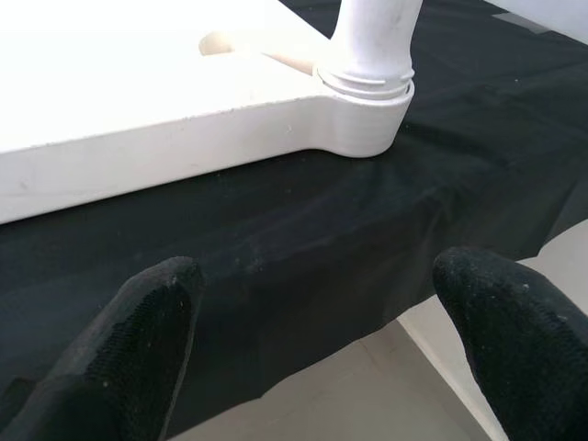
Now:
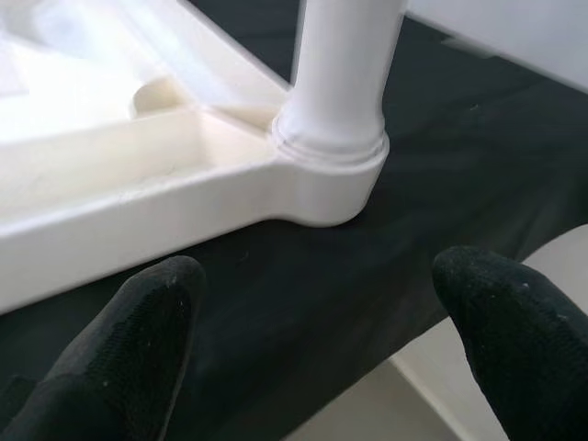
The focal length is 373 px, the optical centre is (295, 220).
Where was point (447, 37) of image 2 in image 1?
[501, 11]
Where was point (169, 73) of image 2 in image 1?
[230, 28]
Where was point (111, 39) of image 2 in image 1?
out of view
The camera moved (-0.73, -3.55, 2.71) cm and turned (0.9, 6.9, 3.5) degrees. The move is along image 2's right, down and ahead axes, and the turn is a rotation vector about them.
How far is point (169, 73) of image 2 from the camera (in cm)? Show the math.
Match in image 1: (230, 28)
Lens distortion: small
Without the rotation = (230, 28) rotated by (-0.9, -6.9, -3.5) degrees = (171, 35)
Parallax in y = 35 − 73 = -38 px
Pixels from centre = 35 − 220 = -185 px
Depth = (focal length × move down − pixels from centre × move ahead) ÷ parallax = (373 × (-3.55) − (-185) × 2.71) ÷ (-38) = (-1324.15 − (-501.35)) ÷ (-38) = -822.8 ÷ (-38) = 21.7 cm
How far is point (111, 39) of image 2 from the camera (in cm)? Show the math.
Match in image 1: out of view, so can't triangulate
Depth by eye ≈ 24.6 cm
